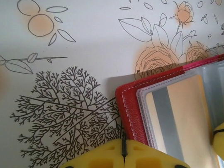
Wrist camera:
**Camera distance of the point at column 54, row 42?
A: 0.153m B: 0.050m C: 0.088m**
C: 0.088m

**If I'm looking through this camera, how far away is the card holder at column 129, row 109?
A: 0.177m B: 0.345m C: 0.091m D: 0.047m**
C: 0.091m

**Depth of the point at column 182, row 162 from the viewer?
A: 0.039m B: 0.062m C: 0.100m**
B: 0.062m

